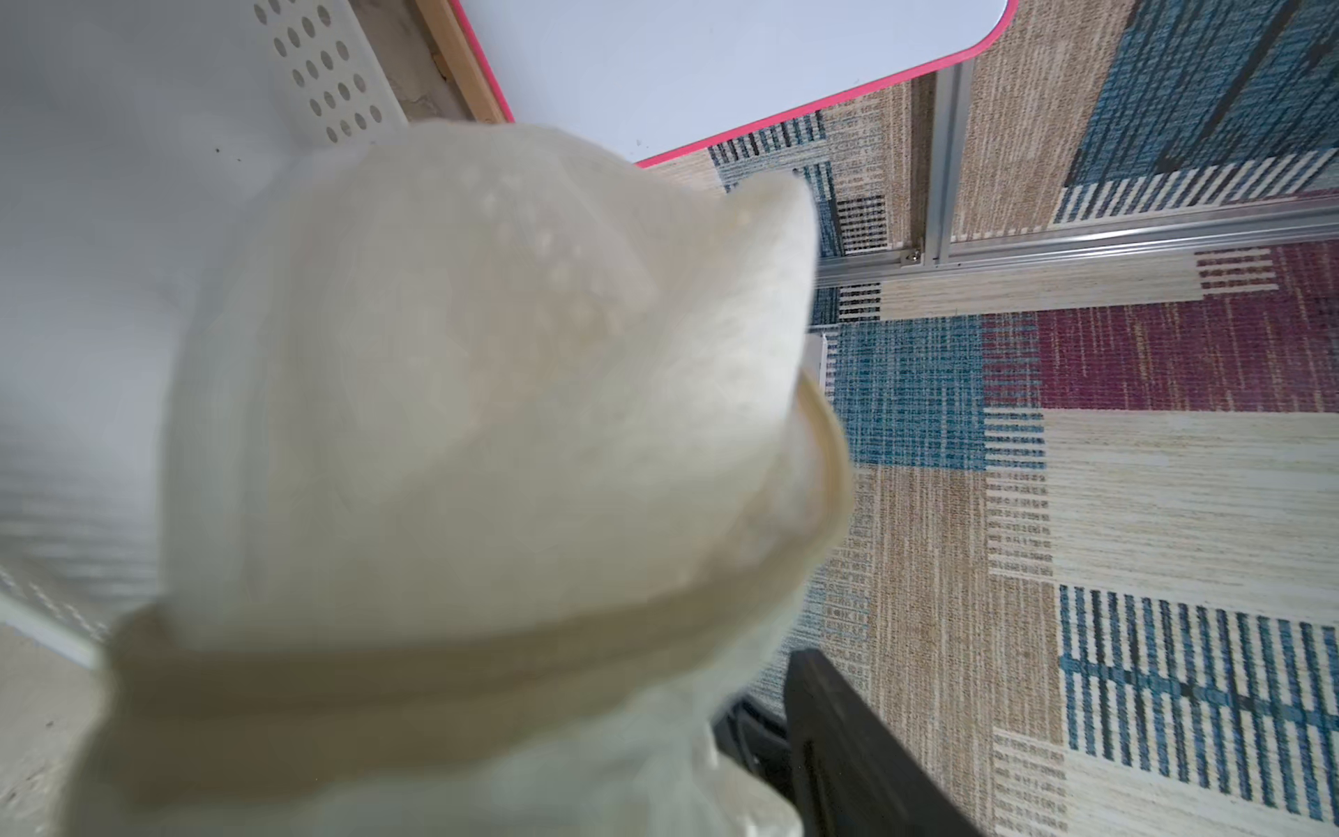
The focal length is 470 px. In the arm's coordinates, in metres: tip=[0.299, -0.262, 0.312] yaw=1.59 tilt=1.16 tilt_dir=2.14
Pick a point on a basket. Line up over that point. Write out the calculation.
Basket: pixel (321, 64)
Spot straight below the gripper: (118, 527)
Error right in the picture ≈ 0.046 m
Error up in the picture ≈ 0.217 m
Picture right, in the arm's axes = (cos(yaw), sin(yaw)) = (cos(1.59), sin(1.59)) = (-0.019, 1.000)
Picture up, in the arm's axes = (-sin(yaw), cos(yaw)) = (-1.000, -0.019)
Move = error right · picture right + error up · picture up = 0.046 · (-0.019, 1.000) + 0.217 · (-1.000, -0.019) = (-0.218, 0.042) m
New position = tip + move = (0.299, -0.262) + (-0.218, 0.042) = (0.081, -0.220) m
Distance to move = √((-0.218)² + 0.042²) = 0.222 m
Lined up before the move (within 0.02 m)? 0.222 ≥ 0.02, so no
